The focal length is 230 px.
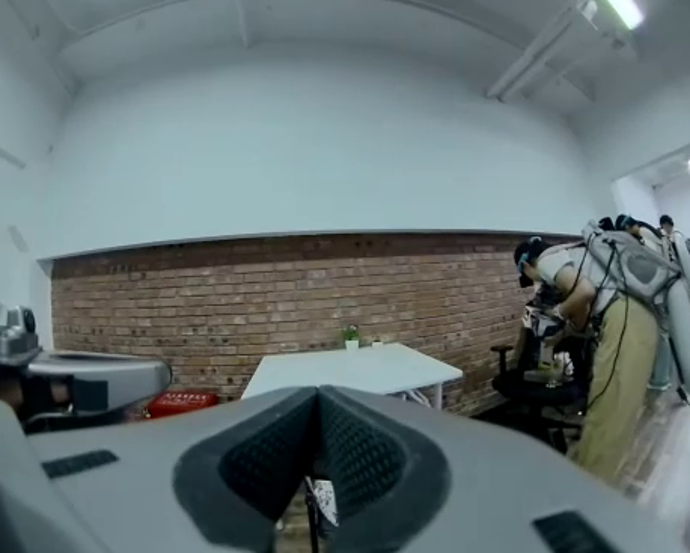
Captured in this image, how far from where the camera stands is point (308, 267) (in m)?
1.32

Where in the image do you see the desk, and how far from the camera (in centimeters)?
(353, 369), 94.9 centimeters

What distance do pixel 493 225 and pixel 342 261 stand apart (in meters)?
1.11

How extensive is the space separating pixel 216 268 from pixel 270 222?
0.44 meters

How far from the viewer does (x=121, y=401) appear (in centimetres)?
9.7

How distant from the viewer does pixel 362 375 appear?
867mm

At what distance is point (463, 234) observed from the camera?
1.57m

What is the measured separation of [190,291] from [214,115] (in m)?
1.17

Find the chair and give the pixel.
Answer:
[532, 389]

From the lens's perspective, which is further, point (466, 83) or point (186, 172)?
point (466, 83)

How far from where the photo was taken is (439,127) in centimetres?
148.6

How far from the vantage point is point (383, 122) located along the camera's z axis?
4.547 ft

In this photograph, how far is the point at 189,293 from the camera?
45.57 inches

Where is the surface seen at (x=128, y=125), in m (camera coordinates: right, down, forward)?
(-1.507, -1.093, 0.997)

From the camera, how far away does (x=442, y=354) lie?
1.44m

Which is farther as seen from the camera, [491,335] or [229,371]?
[491,335]

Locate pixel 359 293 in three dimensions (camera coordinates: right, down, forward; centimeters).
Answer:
(8.8, 10.0, 136.7)

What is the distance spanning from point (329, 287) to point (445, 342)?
86.5 centimetres
